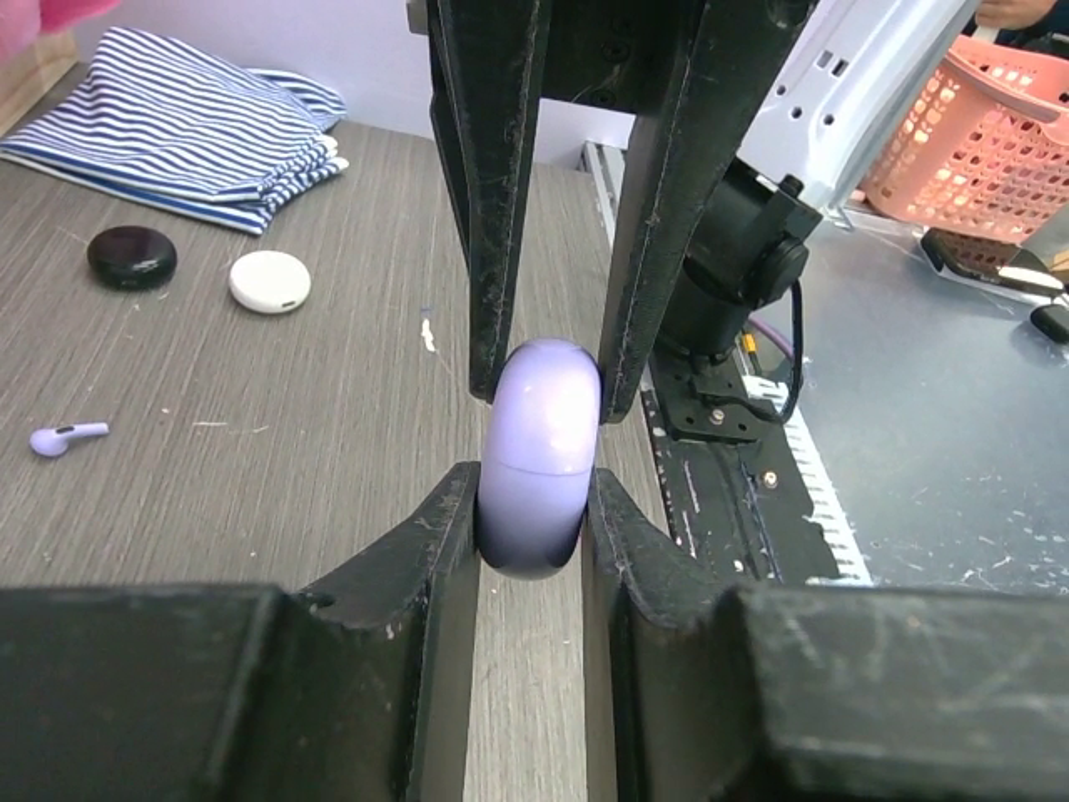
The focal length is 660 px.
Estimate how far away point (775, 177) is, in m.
0.387
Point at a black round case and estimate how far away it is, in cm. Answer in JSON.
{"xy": [131, 256], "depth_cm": 40.1}
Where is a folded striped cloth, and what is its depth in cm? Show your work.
Pixel: (184, 126)
Opposite edges: (67, 95), (337, 173)
Apparent span = √((337 - 67)² + (173 - 95)²) = 281 px
Actual span ≈ 20.8 cm
Depth = focal length · actual span / apparent span = 660 · 20.8 / 281 = 48.9 cm
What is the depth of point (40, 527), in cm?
29.7
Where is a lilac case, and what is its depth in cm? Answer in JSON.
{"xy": [538, 455], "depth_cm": 11.1}
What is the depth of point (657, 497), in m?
0.405
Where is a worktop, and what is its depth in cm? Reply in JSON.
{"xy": [251, 518], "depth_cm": 32.7}
